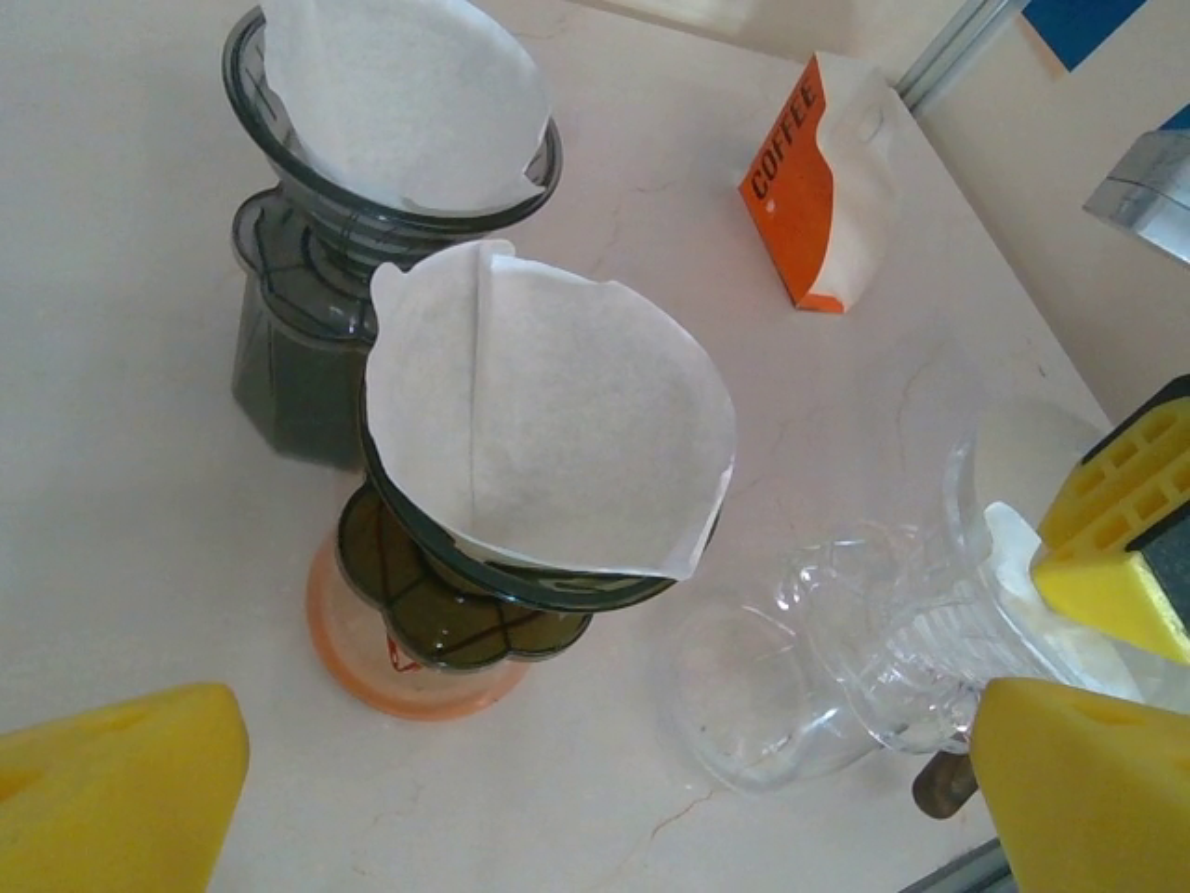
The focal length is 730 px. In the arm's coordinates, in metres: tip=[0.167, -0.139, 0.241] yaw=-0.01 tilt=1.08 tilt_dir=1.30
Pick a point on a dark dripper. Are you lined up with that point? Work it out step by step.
Dark dripper: pixel (283, 257)
Where the gripper would land, going straight down: (341, 849)
Offset right in the image: about -0.069 m
Offset up in the image: about 0.183 m
Image right, in the arm's axes = (cos(yaw), sin(yaw)) = (cos(-0.01), sin(-0.01)) = (1.000, -0.010)
Image up, in the arm's axes = (-sin(yaw), cos(yaw)) = (0.010, 1.000)
Move = offset right * image right + offset up * image up = -0.069 * (1.000, -0.010) + 0.183 * (0.010, 1.000) = (-0.067, 0.184) m
Target = tip + move = (0.167, -0.139) + (-0.067, 0.184) = (0.100, 0.045) m
Length of the move = sqrt((-0.067)^2 + 0.184^2) = 0.196 m
Lined up (within 0.02 m)? 0.196 >= 0.02, so no
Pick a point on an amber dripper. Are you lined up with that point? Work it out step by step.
Amber dripper: pixel (417, 659)
Where the gripper would land, going straight down: (341, 849)
Offset right in the image: about 0.002 m
Offset up in the image: about 0.048 m
Image right, in the arm's axes = (cos(yaw), sin(yaw)) = (cos(-0.01), sin(-0.01)) = (1.000, -0.010)
Image up, in the arm's axes = (-sin(yaw), cos(yaw)) = (0.010, 1.000)
Move = offset right * image right + offset up * image up = 0.002 * (1.000, -0.010) + 0.048 * (0.010, 1.000) = (0.002, 0.048) m
Target = tip + move = (0.167, -0.139) + (0.002, 0.048) = (0.169, -0.091) m
Length of the move = sqrt(0.002^2 + 0.048^2) = 0.048 m
Lined up (within 0.02 m)? 0.048 >= 0.02, so no
